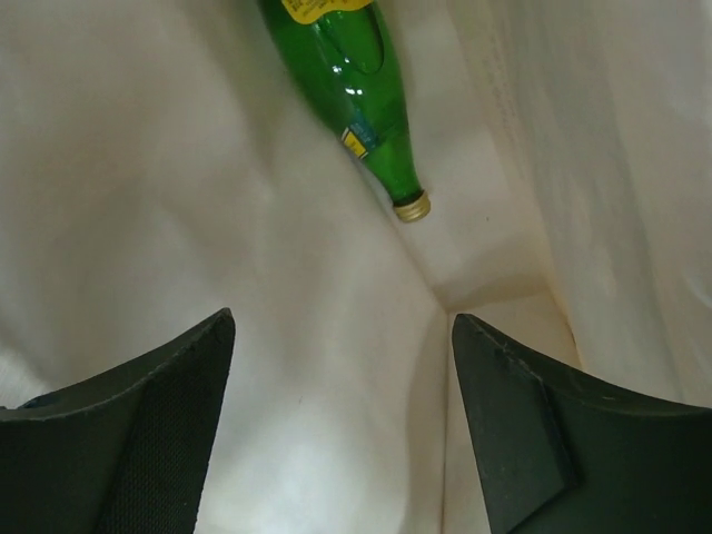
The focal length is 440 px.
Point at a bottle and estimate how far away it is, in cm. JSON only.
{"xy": [335, 45], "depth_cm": 26.0}
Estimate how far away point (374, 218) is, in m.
0.327
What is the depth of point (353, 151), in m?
0.306
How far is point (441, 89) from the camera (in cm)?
35.0
